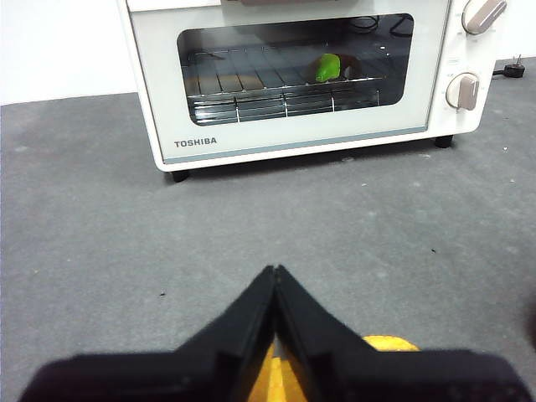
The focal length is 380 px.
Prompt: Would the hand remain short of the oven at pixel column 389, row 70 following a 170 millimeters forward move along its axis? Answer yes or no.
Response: Yes

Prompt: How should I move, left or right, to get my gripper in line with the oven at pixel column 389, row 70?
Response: Right for the oven at pixel column 389, row 70.

